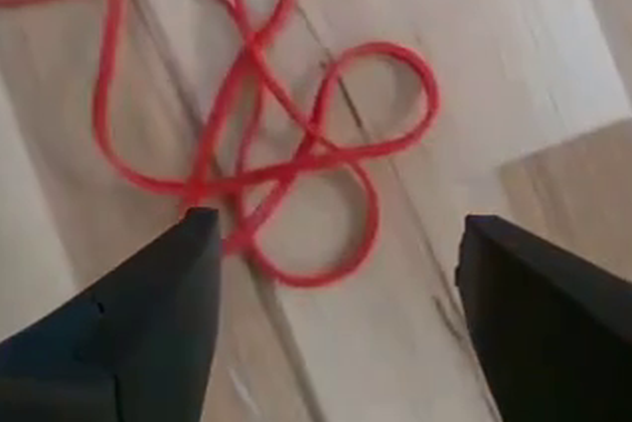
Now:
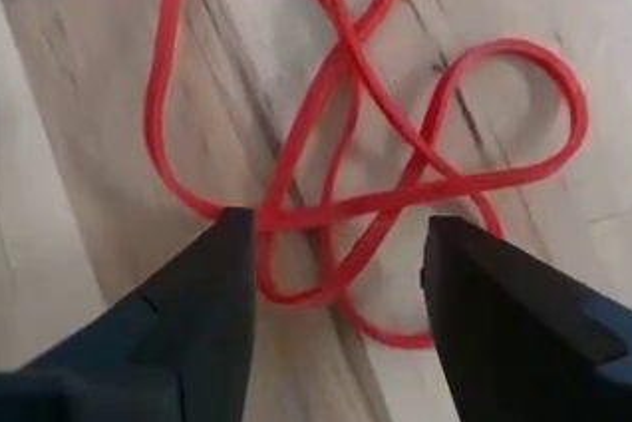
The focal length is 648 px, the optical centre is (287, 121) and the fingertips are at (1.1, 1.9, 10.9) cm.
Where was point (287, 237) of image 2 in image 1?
[208, 202]
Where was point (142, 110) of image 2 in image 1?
[91, 106]
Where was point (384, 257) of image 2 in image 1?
[283, 213]
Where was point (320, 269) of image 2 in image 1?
[234, 226]
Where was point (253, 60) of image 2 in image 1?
[180, 63]
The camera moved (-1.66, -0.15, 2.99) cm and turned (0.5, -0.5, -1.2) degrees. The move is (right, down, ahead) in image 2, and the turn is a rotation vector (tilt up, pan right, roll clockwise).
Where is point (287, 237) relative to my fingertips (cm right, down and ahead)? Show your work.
Match in image 1: (208, 202)
Lens distortion: small
With the camera's turn undone = (208, 202) rotated by (-0.5, 0.5, 1.2) degrees = (212, 206)
Disparity in x = 212 - 287 = -75 px
Pixels from centre = 212 - 287 = -75 px
Depth = (focal length · move right - pixels from centre · move ahead) / disparity = (648 · (-1.66) - (-75) · 2.99) / (-75) = (-1075.68 - (-224.25)) / (-75) = -851.43 / (-75) = 11.4 cm
Right of the camera = (x - centre x) · depth / focal length = (287 - 287) · 11.4 / 648 = 0.0 cm
Down from the camera = (y - centre y) · depth / focal length = (237 - 121) · 11.4 / 648 = 2.0 cm
From the fingertips = (right, down, depth) - fingertips = (0.0, 2.0, 11.4) - (1.1, 1.9, 10.9) = (-1.1, 0.1, 0.5) cm
Would closing now pinch that exact spot? yes
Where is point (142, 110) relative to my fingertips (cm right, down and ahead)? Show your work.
Match in image 1: (91, 106)
Lens distortion: small
With the camera's turn undone = (91, 106) rotated by (-0.5, 0.5, 1.2) degrees = (97, 108)
Disparity in x = 97 - 142 = -45 px
Pixels from centre = 97 - 287 = -190 px
Depth = (focal length · move right - pixels from centre · move ahead) / disparity = (648 · (-1.66) - (-190) · 2.99) / (-45) = (-1075.68 - (-568.1)) / (-45) = -507.58 / (-45) = 11.3 cm
Right of the camera = (x - centre x) · depth / focal length = (142 - 287) · 11.3 / 648 = -2.5 cm
Down from the camera = (y - centre y) · depth / focal length = (110 - 121) · 11.3 / 648 = -0.2 cm
From the fingertips = (right, down, depth) - fingertips = (-2.5, -0.2, 11.3) - (1.1, 1.9, 10.9) = (-3.6, -2.1, 0.4) cm
Would closing now pinch that exact spot? maybe
